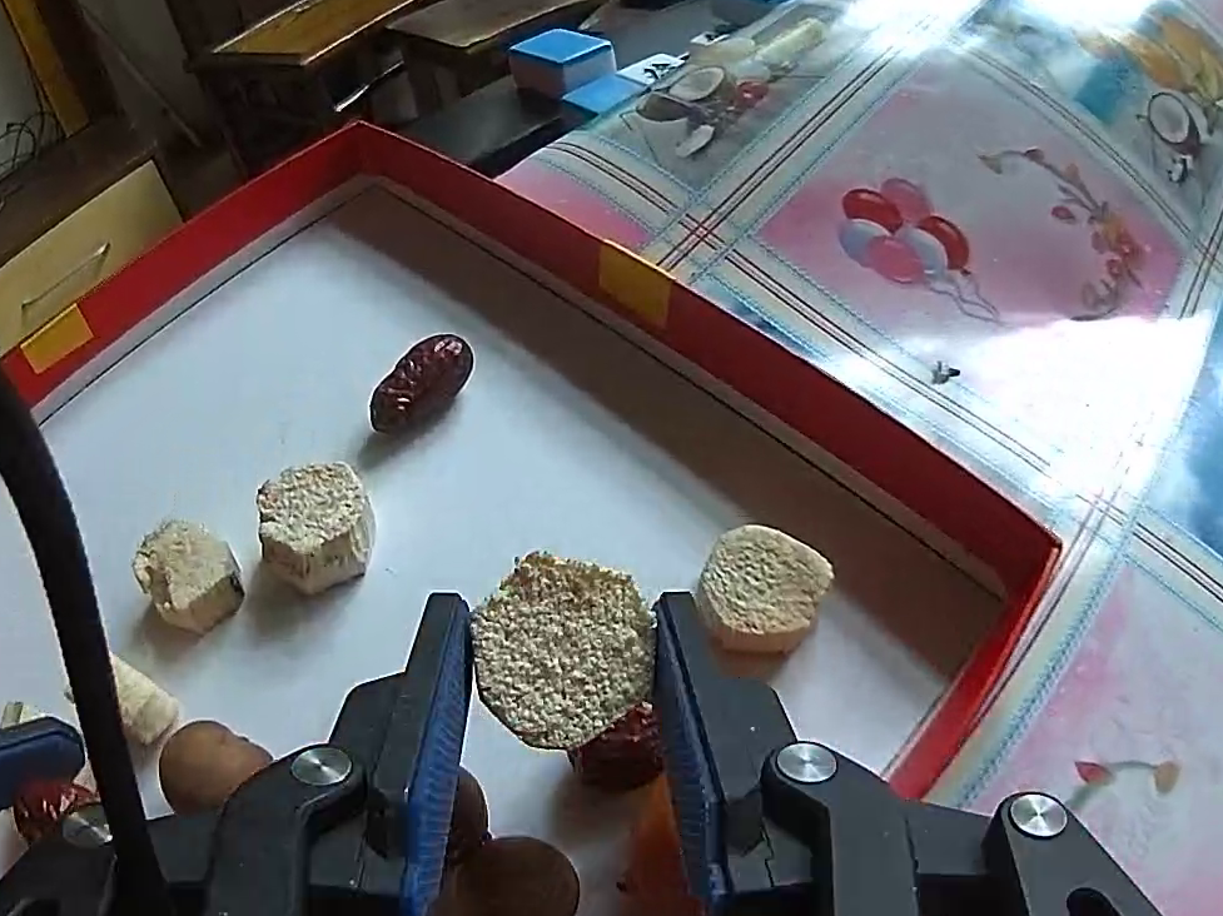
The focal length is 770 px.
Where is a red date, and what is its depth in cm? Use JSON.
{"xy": [424, 379], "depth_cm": 19.6}
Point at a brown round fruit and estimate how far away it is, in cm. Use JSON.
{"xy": [473, 820], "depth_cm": 12.6}
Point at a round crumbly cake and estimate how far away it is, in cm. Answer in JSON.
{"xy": [563, 633], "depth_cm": 11.4}
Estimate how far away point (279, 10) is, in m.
1.41
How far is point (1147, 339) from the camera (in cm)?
19.7
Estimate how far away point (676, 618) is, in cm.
11.0
